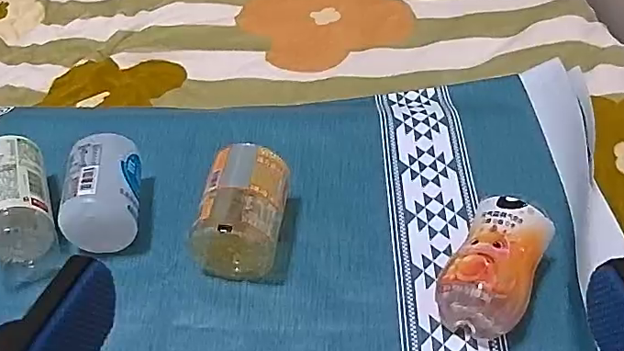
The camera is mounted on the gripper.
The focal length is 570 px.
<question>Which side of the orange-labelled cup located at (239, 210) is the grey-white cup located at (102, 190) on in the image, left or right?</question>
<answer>left</answer>
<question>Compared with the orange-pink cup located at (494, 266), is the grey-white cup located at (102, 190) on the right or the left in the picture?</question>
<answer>left</answer>
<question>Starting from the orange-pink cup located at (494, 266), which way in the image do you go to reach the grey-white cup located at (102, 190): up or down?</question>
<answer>up</answer>
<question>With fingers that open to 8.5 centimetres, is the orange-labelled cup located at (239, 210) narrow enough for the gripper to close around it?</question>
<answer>yes</answer>
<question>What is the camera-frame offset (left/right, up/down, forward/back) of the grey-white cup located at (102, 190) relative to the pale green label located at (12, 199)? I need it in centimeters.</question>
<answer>right by 7.2 centimetres, up by 0.9 centimetres, forward by 1.2 centimetres</answer>
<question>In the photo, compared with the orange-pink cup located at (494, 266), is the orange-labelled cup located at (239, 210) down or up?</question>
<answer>up</answer>
